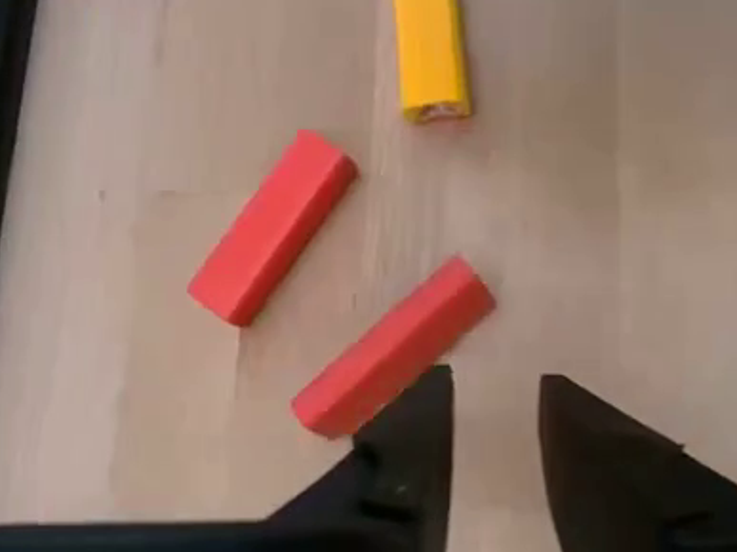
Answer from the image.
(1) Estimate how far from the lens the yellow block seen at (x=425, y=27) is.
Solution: approx. 0.232 m
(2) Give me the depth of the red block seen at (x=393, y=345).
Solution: approx. 0.211 m
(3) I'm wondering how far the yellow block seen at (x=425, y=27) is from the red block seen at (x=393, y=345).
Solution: approx. 0.119 m
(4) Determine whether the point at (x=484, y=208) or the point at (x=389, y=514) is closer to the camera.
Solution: the point at (x=389, y=514)
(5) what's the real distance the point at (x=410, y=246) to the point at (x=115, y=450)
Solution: approx. 0.140 m
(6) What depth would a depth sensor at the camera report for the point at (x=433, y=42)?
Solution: approx. 0.230 m
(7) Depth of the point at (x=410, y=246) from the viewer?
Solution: approx. 0.234 m
